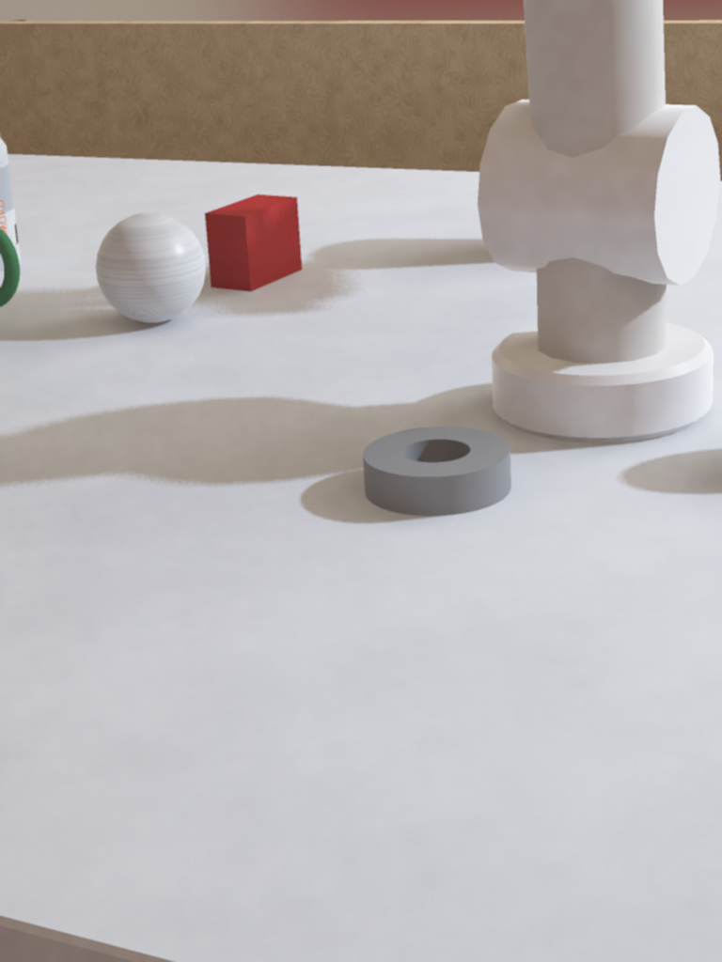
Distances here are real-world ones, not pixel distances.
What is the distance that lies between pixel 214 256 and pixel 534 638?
0.59 m

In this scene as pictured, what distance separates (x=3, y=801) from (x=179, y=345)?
533mm

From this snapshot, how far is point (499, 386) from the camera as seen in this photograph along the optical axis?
90.9cm

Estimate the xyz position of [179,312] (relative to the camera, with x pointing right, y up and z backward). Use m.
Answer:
(-0.115, 0.107, -1.125)

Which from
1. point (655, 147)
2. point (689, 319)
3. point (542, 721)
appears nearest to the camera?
point (542, 721)

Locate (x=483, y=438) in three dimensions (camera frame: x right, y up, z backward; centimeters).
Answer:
(5.8, 2.0, -84.0)

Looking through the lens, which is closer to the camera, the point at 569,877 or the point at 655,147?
the point at 569,877

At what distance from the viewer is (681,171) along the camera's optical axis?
853mm

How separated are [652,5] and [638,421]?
0.651ft

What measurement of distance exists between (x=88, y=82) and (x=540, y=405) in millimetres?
1137

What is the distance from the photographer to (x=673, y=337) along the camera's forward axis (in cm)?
92.2

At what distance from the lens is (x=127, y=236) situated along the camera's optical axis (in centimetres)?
110.1

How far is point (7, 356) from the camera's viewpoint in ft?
3.56

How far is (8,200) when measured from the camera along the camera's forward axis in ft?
4.23

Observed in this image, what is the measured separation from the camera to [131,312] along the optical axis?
1116 millimetres

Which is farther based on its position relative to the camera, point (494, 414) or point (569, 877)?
point (494, 414)

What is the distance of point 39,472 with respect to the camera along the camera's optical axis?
0.89 meters

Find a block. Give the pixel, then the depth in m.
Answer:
(253,241), 1.192 m
